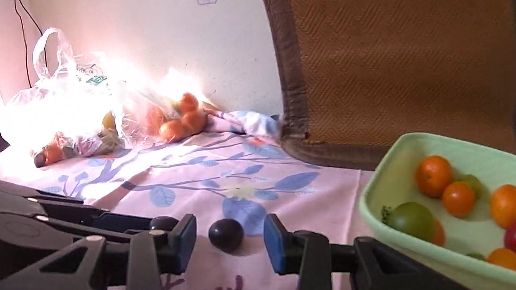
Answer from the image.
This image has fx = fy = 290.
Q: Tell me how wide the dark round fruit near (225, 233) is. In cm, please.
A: 2.6 centimetres
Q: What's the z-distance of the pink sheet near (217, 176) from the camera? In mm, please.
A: 310 millimetres
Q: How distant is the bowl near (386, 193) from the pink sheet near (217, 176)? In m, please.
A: 0.180 metres
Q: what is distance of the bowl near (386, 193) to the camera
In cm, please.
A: 18.5 centimetres
